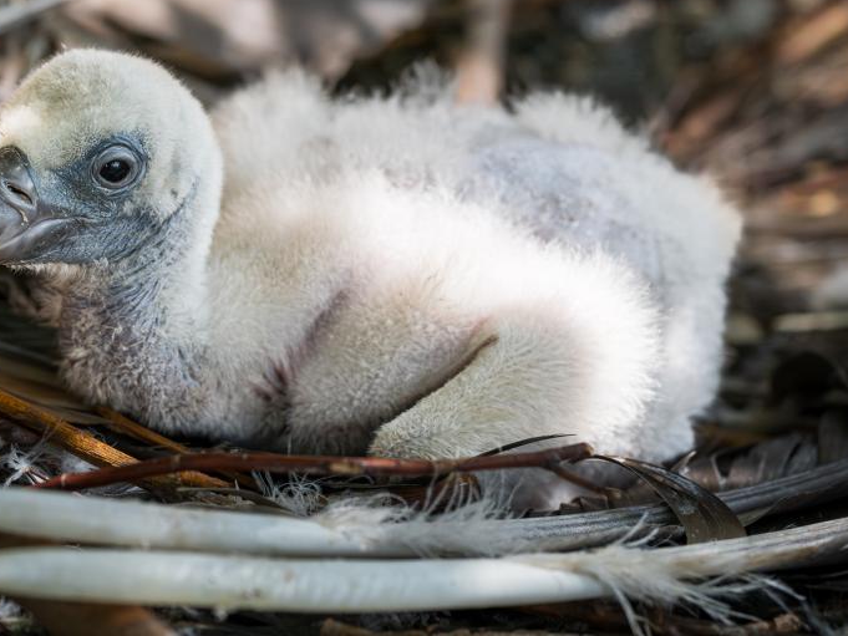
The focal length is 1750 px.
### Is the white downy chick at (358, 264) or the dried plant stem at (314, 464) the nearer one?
That's the dried plant stem.

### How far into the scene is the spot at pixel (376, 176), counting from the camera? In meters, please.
It's roughly 0.402 meters from the lens.

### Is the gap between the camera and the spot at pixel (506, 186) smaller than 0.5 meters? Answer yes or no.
Yes.

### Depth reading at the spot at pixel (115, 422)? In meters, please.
0.394 meters, roughly.

